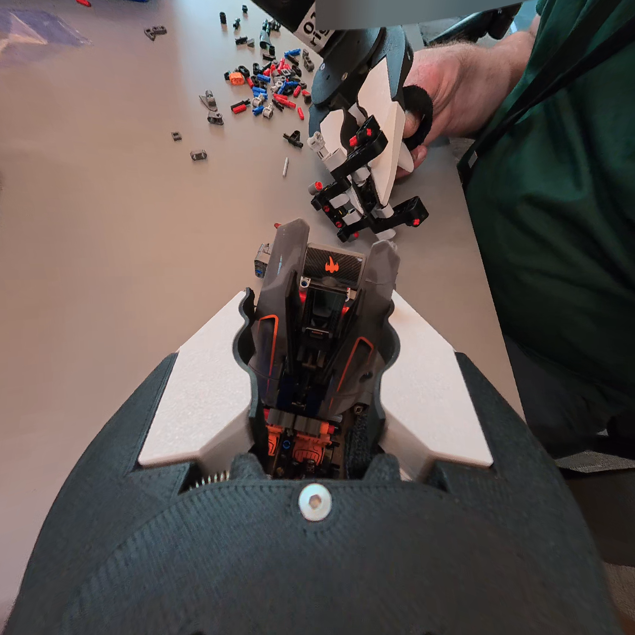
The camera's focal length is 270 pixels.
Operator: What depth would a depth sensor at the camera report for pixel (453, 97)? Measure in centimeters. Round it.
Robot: about 26 cm
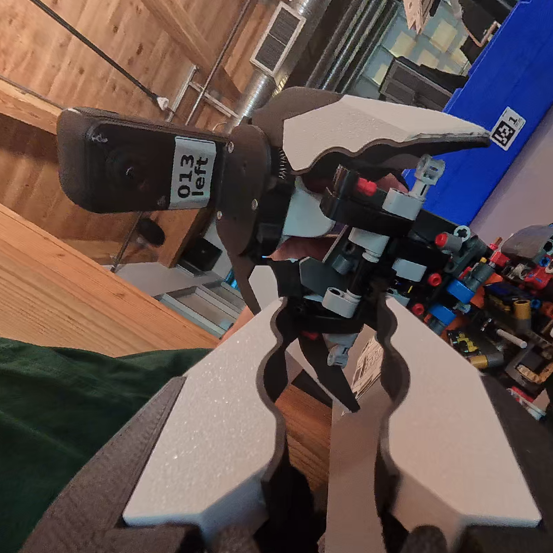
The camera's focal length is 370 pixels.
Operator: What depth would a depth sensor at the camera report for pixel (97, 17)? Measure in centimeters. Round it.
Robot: about 356 cm
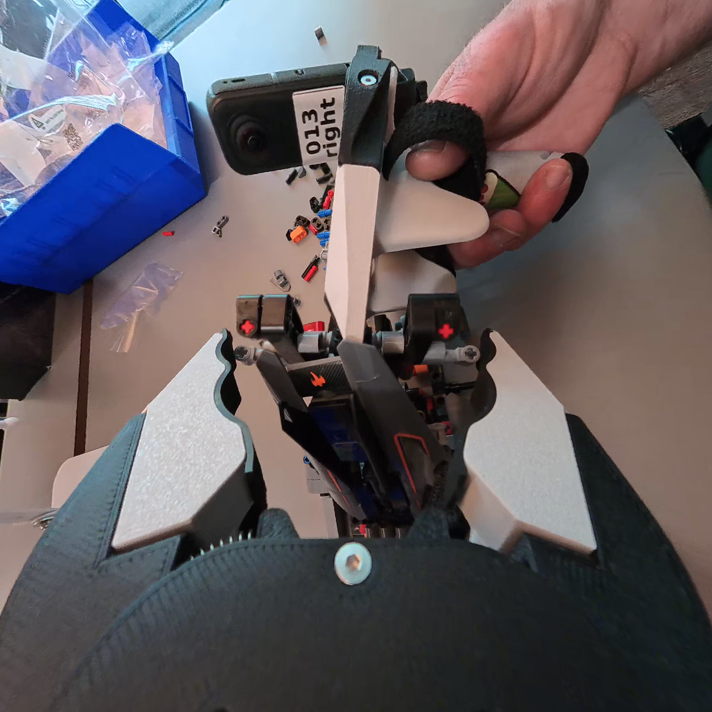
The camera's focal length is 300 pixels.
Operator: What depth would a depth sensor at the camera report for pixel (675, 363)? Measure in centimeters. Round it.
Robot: about 17 cm
